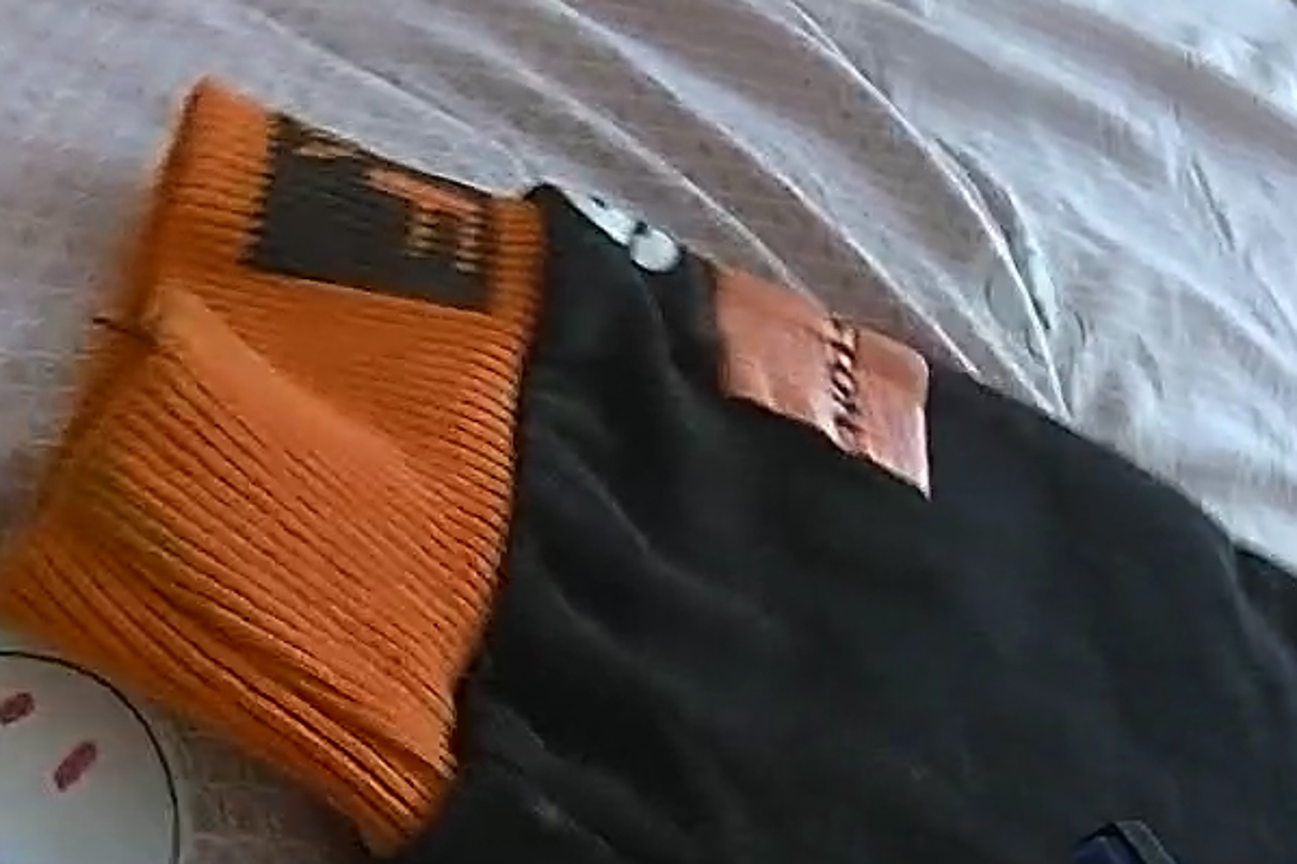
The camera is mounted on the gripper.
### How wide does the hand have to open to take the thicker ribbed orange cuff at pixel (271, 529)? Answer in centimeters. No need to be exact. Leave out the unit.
5

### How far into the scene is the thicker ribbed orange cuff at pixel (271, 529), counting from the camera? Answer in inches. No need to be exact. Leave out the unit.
5

